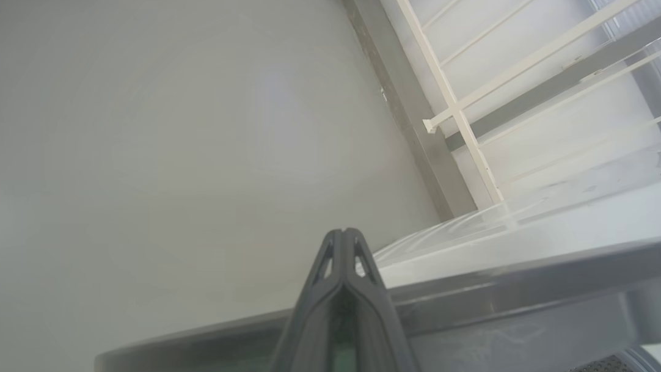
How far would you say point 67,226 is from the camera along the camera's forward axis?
0.478 meters

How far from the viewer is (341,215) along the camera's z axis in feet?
2.805

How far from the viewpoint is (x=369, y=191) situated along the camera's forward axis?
37.61 inches

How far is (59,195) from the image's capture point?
0.483 m

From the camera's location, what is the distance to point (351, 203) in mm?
895

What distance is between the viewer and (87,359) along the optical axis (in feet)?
1.428
